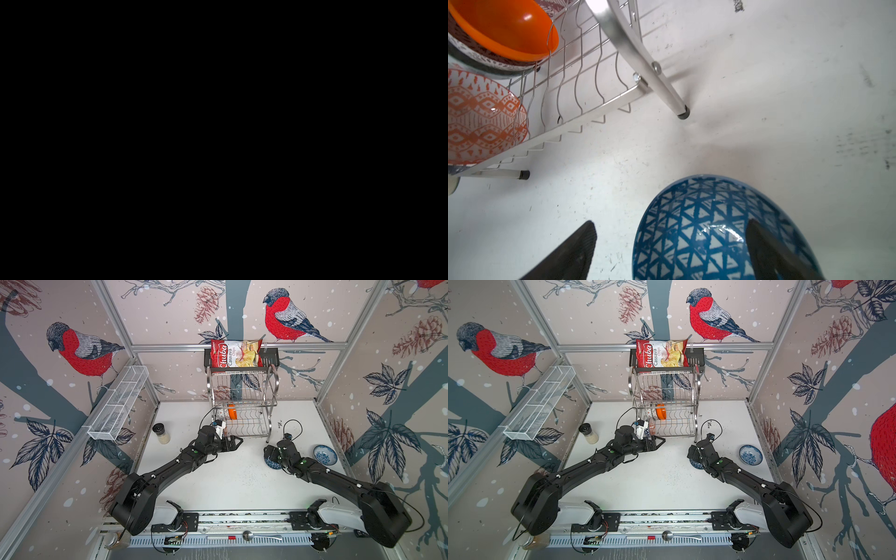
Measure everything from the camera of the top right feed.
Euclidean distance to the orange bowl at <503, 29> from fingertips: 0.341 m.
